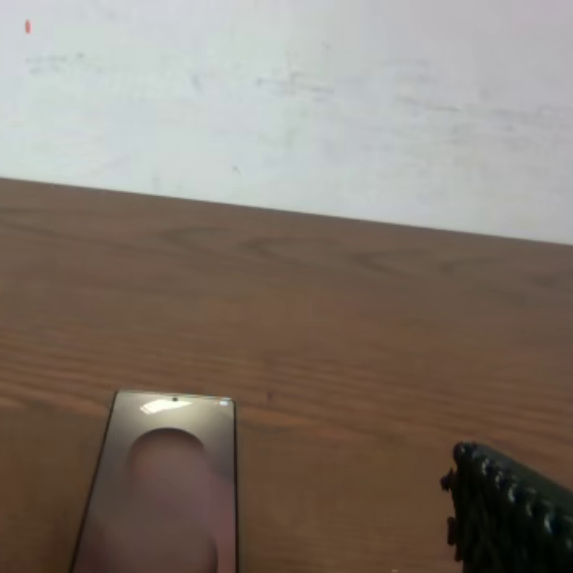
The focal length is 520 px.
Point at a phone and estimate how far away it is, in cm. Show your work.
Pixel: (159, 527)
Edge pixels: (93, 482), (236, 482)
Span in pixels = 236 - 93 = 143 px
Real span ~ 7.6 cm
Distance = focal length * real span / span in pixels = 520 * 7.6 / 143 = 27.6 cm
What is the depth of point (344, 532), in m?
0.269
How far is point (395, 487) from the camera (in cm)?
29.6
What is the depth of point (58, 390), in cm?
32.9
